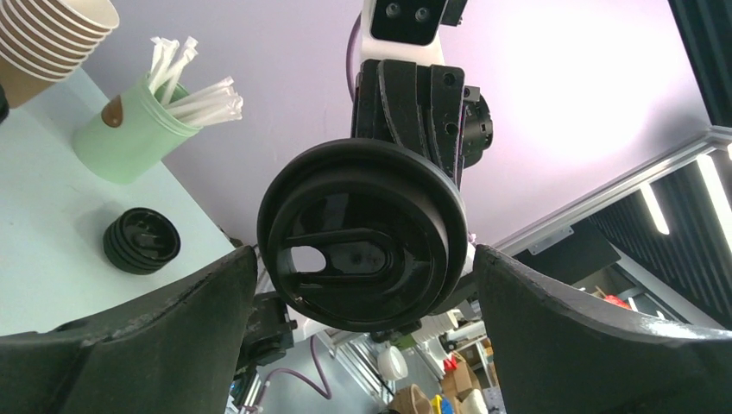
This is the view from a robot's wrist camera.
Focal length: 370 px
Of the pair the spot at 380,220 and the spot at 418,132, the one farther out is the spot at 418,132.
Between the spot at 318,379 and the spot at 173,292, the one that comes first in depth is the spot at 173,292.
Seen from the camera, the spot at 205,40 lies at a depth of 70.2 centimetres.
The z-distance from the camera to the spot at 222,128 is 75.9 centimetres.
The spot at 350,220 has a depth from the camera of 13.9 centimetres.
